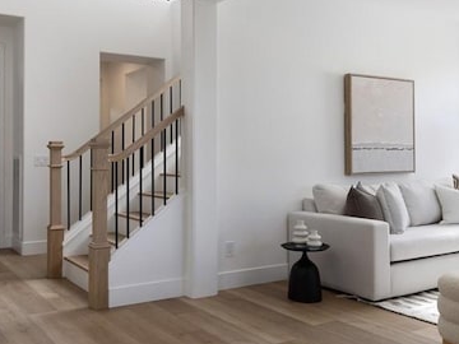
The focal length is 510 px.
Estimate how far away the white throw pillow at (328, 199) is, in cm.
455.5
